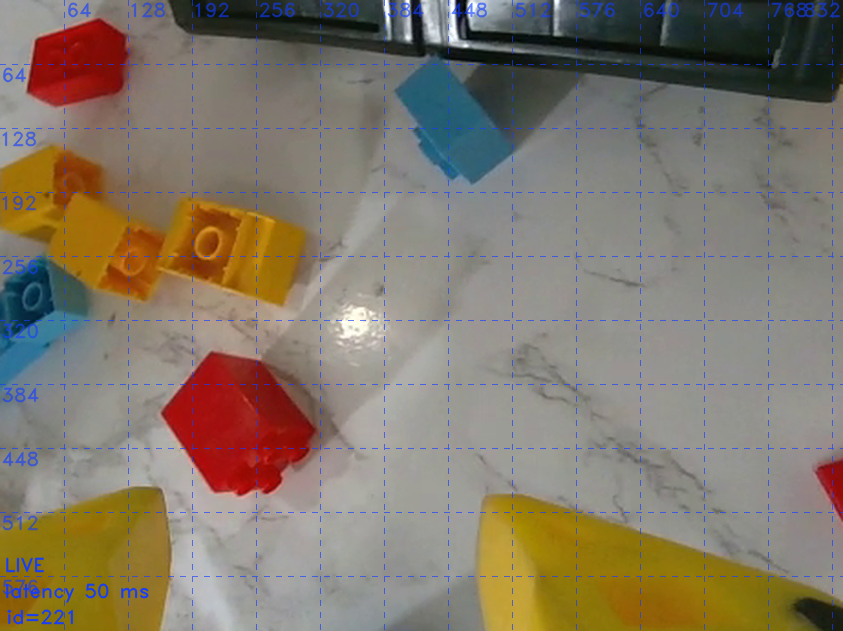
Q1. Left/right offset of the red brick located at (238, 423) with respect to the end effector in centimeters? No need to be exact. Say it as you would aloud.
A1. Left by three centimetres.

